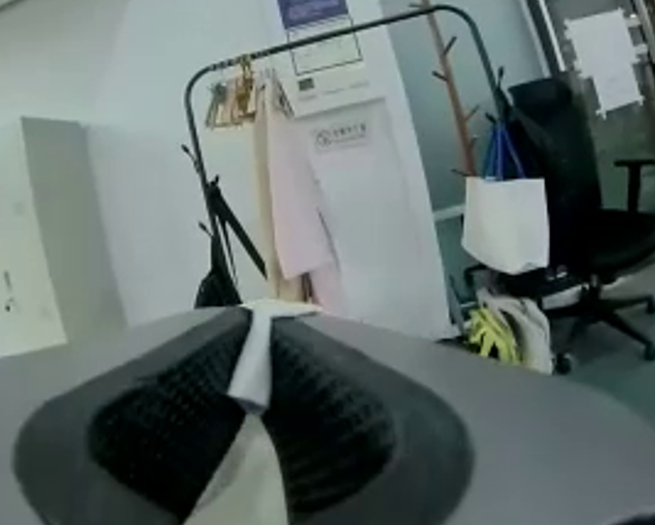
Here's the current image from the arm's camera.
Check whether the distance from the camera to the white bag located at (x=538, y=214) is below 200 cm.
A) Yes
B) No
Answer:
A
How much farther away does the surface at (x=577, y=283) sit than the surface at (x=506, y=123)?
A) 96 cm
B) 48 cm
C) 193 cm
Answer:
A
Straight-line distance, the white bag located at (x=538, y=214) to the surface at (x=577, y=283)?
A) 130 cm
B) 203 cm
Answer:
A
